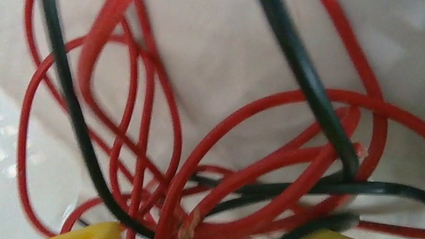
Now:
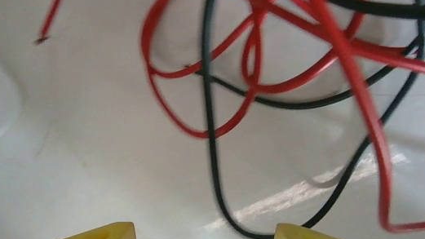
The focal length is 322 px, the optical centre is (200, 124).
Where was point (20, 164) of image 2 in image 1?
hidden
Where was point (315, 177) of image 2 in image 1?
out of view
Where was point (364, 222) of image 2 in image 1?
out of view
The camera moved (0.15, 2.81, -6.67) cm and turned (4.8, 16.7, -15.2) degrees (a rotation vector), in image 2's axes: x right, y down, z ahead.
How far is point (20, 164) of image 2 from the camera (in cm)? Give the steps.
Same point in image 1: hidden, so can't triangulate
Estimated depth ≈ 23.8 cm
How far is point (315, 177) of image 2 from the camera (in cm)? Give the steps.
Same point in image 1: out of view, so can't triangulate
Estimated depth ≈ 15.7 cm
